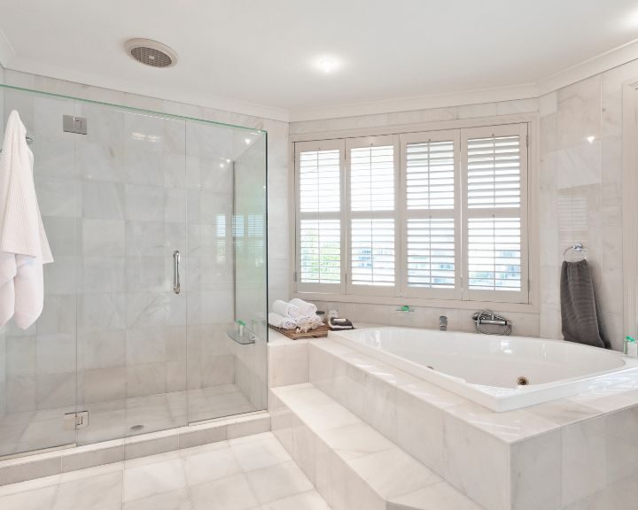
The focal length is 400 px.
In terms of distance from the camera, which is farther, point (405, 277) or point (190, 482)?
point (405, 277)

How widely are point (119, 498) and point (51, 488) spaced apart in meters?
0.39

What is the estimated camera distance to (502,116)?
3.03 metres

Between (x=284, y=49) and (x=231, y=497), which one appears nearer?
(x=231, y=497)

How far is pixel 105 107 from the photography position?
7.38ft

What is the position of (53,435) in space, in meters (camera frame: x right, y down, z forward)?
(-1.46, 0.99, 2.18)

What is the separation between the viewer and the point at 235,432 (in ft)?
8.30

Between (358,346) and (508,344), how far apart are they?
3.52 ft

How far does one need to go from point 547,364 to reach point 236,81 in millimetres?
2891

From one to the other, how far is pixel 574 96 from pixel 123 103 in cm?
318

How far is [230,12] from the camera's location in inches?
81.5

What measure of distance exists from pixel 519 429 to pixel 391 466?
56cm

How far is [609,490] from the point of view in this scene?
4.92 ft

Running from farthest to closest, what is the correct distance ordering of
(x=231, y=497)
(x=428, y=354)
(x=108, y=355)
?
(x=428, y=354) > (x=108, y=355) > (x=231, y=497)

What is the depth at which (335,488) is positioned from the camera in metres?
1.78

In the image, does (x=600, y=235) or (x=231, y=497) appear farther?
(x=600, y=235)

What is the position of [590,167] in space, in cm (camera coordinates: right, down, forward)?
(178, -57, 259)

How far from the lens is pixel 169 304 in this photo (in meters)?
2.46

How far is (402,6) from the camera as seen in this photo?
6.61 feet

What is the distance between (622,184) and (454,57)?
1298 millimetres

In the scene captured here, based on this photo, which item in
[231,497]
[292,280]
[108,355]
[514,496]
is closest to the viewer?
[514,496]

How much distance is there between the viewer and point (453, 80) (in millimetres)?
2879

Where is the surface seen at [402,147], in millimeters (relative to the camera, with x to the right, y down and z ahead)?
(692, -890, 3273)
